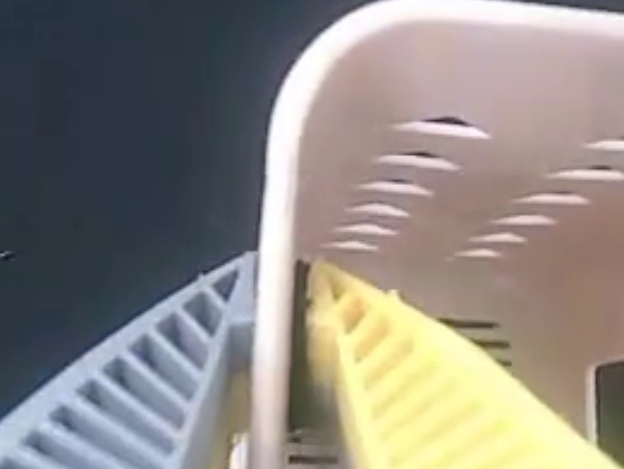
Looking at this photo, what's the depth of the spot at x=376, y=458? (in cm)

9.5 cm, roughly.

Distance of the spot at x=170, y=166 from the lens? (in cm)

It's 27.3 cm away.

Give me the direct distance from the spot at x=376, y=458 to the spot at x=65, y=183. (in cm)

It's about 19.3 cm.

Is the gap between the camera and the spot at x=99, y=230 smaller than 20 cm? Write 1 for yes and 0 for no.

0

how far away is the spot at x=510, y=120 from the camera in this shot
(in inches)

Depth: 5.7 in.

